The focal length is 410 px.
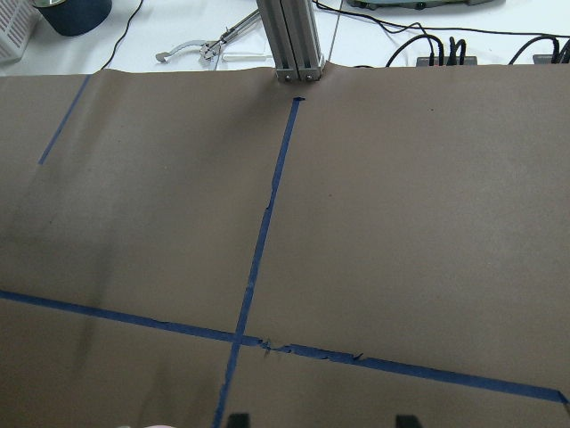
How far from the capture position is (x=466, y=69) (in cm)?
54.9

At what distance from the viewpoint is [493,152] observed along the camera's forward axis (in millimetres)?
482

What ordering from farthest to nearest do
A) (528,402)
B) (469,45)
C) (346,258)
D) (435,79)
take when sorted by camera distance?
(469,45)
(435,79)
(346,258)
(528,402)

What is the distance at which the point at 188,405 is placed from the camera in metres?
0.425

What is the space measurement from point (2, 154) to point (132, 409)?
1.642 ft

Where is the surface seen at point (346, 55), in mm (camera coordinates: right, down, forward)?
(111, -288, 755)

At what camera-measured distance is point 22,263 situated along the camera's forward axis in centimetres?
56.4

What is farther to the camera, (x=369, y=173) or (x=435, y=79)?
(x=435, y=79)

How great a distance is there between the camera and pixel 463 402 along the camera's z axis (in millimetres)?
372

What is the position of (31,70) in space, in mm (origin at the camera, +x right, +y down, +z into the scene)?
(-596, -332, 962)

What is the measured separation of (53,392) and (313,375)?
0.979ft

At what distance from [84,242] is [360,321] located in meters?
0.380

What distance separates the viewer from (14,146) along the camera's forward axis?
2.250 ft

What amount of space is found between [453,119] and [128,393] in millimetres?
497

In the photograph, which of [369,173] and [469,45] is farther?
[469,45]

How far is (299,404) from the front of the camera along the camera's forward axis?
15.83 inches

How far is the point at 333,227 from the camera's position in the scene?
484 mm

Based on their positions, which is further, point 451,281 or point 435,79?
point 435,79

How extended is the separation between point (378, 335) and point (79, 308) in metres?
0.361

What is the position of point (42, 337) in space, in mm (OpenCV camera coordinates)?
(-298, 153, 502)

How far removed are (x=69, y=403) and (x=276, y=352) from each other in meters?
0.241

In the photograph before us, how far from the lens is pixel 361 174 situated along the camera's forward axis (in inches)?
20.04

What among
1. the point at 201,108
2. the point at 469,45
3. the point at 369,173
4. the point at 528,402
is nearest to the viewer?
the point at 528,402
